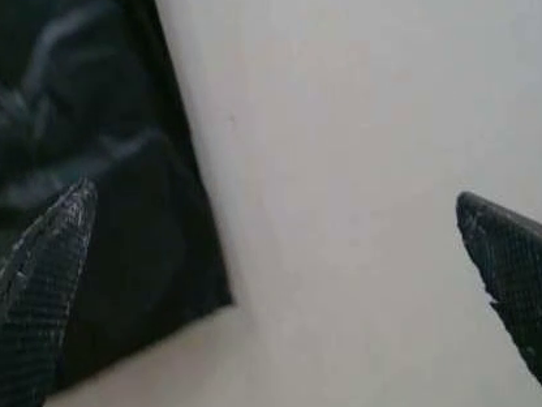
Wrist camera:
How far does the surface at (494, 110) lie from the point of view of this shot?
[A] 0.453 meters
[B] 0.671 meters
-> [A]
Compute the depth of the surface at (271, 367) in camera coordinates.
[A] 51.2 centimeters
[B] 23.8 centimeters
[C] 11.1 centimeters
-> [A]
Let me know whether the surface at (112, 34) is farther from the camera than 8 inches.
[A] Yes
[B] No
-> [A]
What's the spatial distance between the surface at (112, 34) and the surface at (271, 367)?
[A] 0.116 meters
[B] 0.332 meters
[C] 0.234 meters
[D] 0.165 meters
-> [B]
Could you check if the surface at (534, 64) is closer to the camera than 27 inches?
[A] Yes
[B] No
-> [A]
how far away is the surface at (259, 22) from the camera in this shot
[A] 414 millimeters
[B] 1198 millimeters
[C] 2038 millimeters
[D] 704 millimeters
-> [A]
